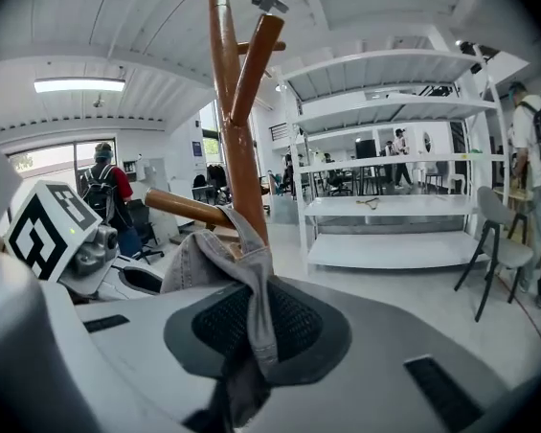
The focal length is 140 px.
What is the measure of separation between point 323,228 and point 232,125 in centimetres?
187.8

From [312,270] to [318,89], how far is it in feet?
6.263

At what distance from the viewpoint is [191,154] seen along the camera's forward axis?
11.159 ft

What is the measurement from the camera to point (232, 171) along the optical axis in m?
0.135

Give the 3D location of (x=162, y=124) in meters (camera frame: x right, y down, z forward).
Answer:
(-2.647, -2.227, 2.599)

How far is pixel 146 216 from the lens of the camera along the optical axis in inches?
84.10

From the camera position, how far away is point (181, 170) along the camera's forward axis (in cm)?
320.5

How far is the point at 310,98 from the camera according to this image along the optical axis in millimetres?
1337

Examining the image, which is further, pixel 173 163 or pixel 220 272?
pixel 173 163

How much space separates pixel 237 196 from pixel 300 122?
4.047 ft

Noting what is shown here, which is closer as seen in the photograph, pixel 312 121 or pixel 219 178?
pixel 312 121

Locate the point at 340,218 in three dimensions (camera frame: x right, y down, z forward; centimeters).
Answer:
(94.2, 4.1, 186.0)

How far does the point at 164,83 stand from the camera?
147.2 centimetres

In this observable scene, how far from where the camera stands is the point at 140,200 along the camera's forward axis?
204.5cm

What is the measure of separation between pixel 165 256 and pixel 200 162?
8.990 feet

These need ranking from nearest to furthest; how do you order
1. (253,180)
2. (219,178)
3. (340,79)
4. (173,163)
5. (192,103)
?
(253,180) < (340,79) < (192,103) < (173,163) < (219,178)

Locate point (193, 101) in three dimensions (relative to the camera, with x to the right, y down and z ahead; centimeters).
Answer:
(-146.5, -220.3, 207.5)

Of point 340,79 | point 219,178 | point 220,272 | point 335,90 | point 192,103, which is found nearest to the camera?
point 220,272

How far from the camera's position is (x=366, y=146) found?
2389 millimetres

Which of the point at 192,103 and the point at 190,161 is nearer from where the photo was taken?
the point at 192,103

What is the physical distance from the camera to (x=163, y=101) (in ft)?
6.256

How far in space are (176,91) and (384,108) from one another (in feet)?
10.323

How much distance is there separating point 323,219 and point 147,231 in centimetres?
277.2
